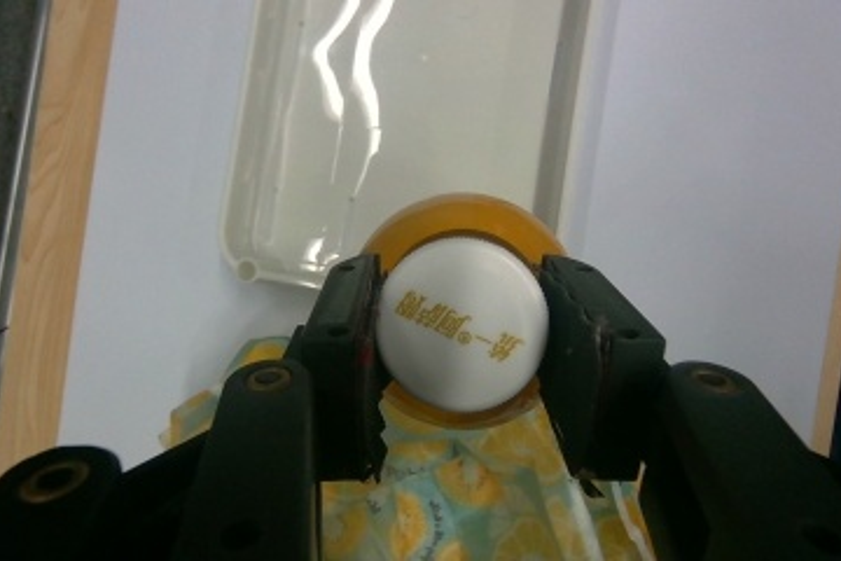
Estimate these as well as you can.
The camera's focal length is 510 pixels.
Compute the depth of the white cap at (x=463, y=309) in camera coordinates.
9.0 cm.
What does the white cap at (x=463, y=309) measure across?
3.0 cm.
